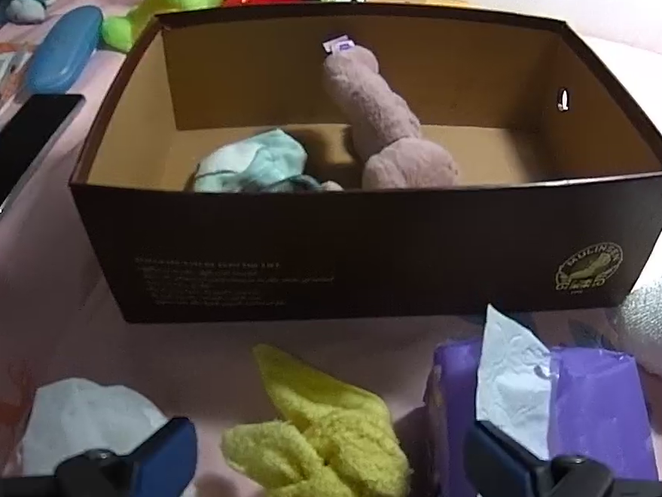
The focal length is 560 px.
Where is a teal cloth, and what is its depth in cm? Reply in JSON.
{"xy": [258, 161], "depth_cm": 33.0}
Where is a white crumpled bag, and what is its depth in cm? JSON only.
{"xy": [85, 416], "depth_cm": 22.9}
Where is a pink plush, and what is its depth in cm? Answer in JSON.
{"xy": [385, 122], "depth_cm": 33.8}
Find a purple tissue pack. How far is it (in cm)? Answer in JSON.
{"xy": [596, 401], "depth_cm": 22.0}
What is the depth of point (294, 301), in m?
0.31
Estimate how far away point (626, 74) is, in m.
0.55
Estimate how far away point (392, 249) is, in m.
0.28
